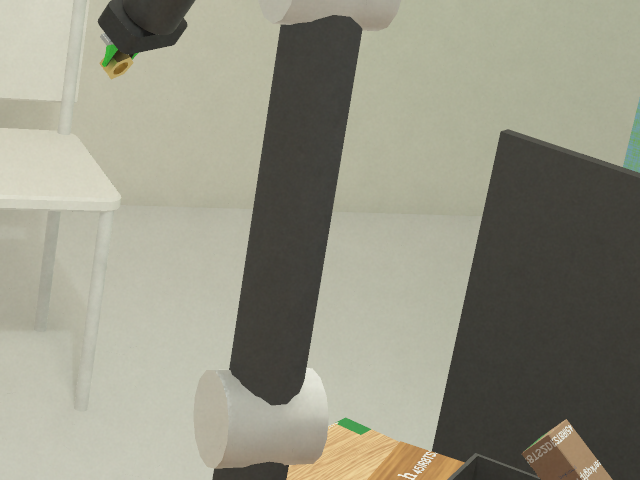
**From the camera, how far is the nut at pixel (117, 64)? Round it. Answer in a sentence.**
I'd say 1.9 m.

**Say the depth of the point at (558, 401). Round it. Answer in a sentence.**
That's 2.0 m.

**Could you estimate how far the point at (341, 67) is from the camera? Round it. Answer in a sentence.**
The camera is 1.3 m from the point at (341, 67).

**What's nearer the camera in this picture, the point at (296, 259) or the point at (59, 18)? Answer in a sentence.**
The point at (296, 259) sits closer.

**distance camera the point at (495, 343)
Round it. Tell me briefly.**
Approximately 2.0 m.

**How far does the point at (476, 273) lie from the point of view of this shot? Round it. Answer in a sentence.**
The depth is 2.0 m.

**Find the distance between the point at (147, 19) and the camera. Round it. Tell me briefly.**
1.8 m, roughly.

